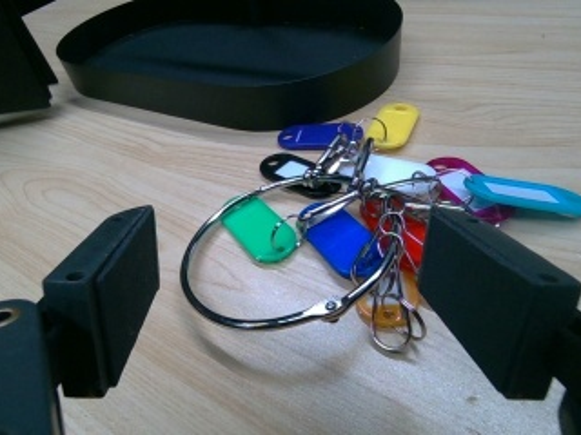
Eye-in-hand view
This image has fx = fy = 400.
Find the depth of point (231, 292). Roughly 0.159 meters from the viewpoint.
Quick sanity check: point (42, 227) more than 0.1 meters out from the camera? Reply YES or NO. YES
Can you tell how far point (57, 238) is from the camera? About 0.195 meters.
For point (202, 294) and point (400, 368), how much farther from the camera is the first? Close to 0.029 meters.
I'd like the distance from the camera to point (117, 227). It's roughly 0.083 meters from the lens.
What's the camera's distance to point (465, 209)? Looks like 0.164 meters.
